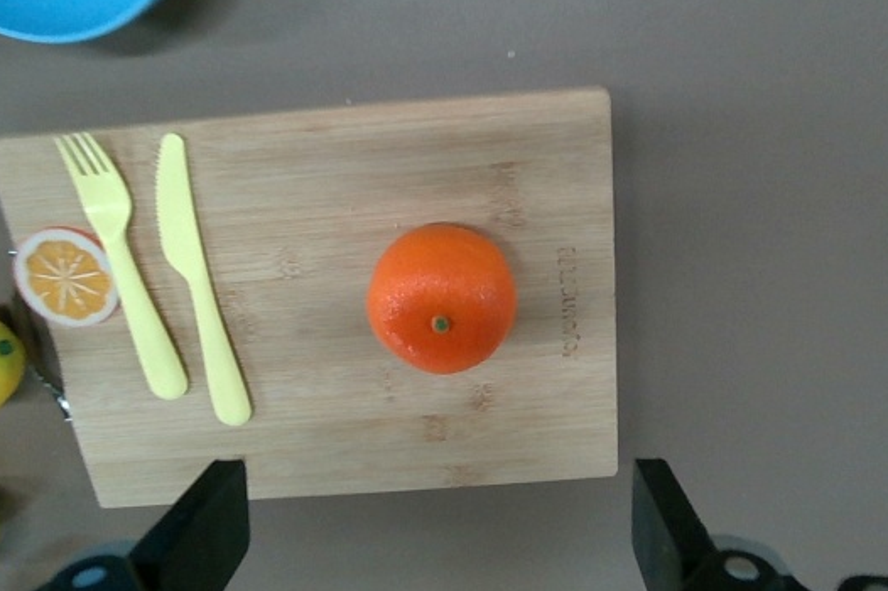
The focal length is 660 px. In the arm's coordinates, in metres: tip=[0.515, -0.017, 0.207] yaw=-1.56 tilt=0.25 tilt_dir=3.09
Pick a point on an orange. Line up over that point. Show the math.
Orange: at (441, 287)
Where the gripper would land: (466, 233)
Offset right in the picture ≈ -0.012 m
Offset up in the picture ≈ -0.018 m
Picture right, in the arm's axes = (cos(yaw), sin(yaw)) = (cos(-1.56), sin(-1.56)) = (0.011, -1.000)
Picture up, in the arm's axes = (-sin(yaw), cos(yaw)) = (1.000, 0.011)
Move = offset right × picture right + offset up × picture up = -0.012 × (0.011, -1.000) + (-0.018) × (1.000, 0.011) = (-0.018, 0.012) m
New position = tip + move = (0.515, -0.017) + (-0.018, 0.012) = (0.497, -0.005) m
Length of the move = √((-0.018)² + 0.012²) = 0.022 m
Lined up before moving (within 0.02 m)? 0.022 ≥ 0.02, so no
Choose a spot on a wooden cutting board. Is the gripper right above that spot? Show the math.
Wooden cutting board: at (303, 193)
Where the gripper would land: (466, 233)
Offset right in the picture ≈ -0.088 m
Offset up in the picture ≈ 0.015 m
Picture right, in the arm's axes = (cos(yaw), sin(yaw)) = (cos(-1.56), sin(-1.56)) = (0.011, -1.000)
Picture up, in the arm's axes = (-sin(yaw), cos(yaw)) = (1.000, 0.011)
Move = offset right × picture right + offset up × picture up = -0.088 × (0.011, -1.000) + 0.015 × (1.000, 0.011) = (0.014, 0.088) m
New position = tip + move = (0.515, -0.017) + (0.014, 0.088) = (0.529, 0.071) m
Length of the move = √(0.014² + 0.088²) = 0.089 m
Lined up (within 0.02 m)? 0.089 ≥ 0.02, so no
